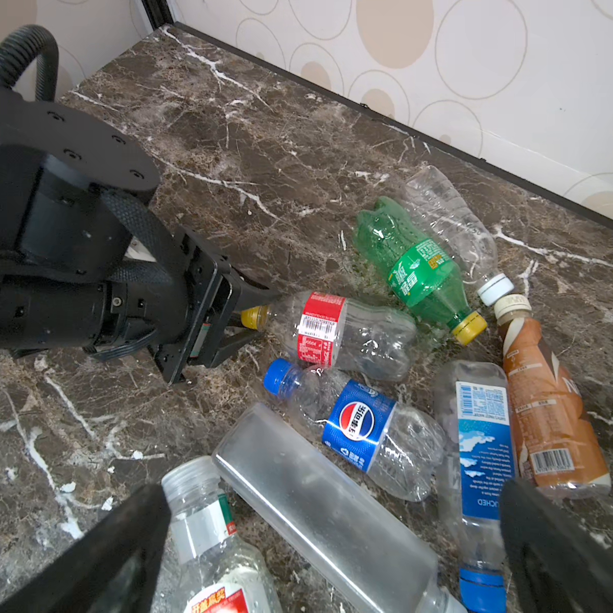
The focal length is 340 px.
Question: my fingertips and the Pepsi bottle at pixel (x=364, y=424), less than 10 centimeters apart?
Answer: Nope.

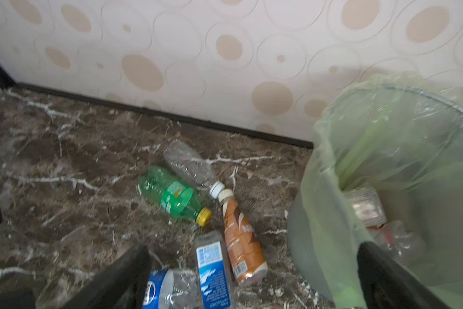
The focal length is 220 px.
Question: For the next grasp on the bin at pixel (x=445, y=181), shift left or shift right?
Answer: Right.

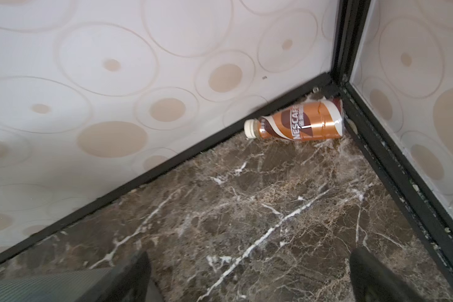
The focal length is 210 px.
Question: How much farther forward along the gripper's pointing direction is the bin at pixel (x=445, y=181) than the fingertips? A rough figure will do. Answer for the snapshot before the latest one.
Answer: Approx. 20 centimeters.

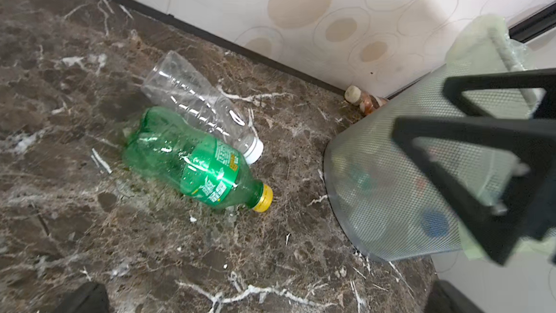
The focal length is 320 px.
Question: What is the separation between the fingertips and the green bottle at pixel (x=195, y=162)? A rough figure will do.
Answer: Approx. 21 centimeters.

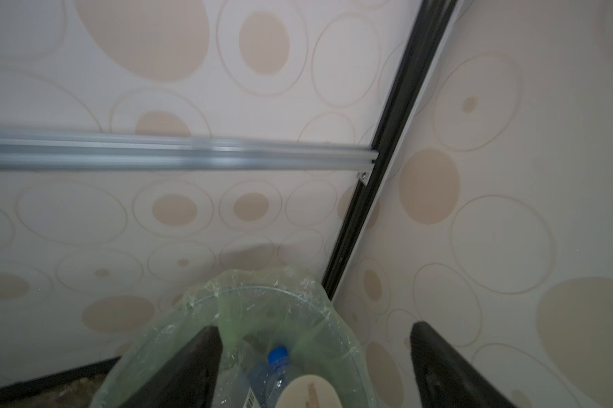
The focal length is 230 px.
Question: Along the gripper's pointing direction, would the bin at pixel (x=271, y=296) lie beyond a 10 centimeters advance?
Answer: Yep.

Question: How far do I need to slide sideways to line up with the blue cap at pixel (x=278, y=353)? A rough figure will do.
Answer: 6 centimeters left.

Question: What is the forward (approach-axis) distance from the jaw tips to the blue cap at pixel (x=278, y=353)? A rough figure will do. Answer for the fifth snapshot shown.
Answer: Approx. 16 centimeters.

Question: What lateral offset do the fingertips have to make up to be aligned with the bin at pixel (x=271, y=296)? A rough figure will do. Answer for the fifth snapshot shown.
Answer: 6 centimeters left.

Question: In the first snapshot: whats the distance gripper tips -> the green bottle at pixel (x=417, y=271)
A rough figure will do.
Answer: Approx. 25 centimeters.

